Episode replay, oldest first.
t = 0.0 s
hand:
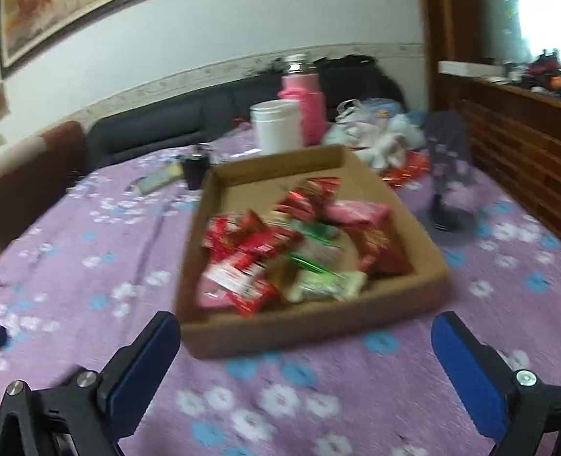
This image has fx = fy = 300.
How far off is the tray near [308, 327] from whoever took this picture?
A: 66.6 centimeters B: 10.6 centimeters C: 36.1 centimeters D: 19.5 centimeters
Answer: D: 19.5 centimeters
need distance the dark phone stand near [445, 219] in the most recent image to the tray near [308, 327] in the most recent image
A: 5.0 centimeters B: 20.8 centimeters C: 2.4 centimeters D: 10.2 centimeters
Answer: B: 20.8 centimeters
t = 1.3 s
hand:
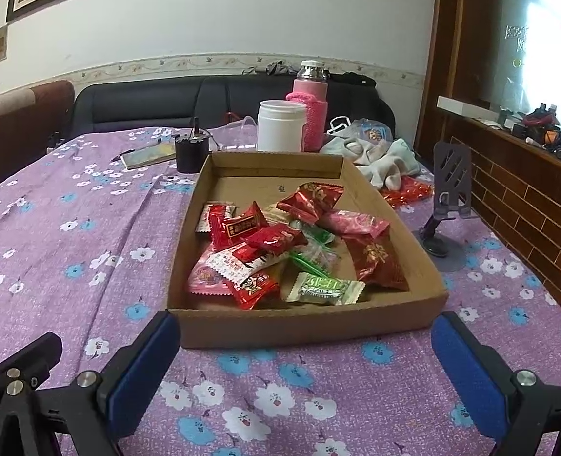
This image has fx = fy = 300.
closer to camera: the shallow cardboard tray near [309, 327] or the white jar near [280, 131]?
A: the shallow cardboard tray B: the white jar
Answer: A: the shallow cardboard tray
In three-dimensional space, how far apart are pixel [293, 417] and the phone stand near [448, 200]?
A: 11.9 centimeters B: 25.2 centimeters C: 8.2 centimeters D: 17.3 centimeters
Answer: B: 25.2 centimeters
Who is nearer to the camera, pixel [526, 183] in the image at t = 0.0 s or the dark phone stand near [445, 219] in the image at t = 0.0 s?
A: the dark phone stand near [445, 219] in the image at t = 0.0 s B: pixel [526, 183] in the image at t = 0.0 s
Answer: A: the dark phone stand near [445, 219] in the image at t = 0.0 s
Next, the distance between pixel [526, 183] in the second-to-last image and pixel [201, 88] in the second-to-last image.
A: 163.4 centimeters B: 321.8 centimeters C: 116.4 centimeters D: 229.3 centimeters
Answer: A: 163.4 centimeters
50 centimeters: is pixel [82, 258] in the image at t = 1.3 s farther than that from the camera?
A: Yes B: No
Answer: B: No
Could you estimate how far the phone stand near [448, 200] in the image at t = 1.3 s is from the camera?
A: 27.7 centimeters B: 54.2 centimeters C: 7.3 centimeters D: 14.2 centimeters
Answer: A: 27.7 centimeters
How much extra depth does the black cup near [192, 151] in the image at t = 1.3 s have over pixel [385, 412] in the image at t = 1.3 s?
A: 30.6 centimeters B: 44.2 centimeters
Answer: A: 30.6 centimeters
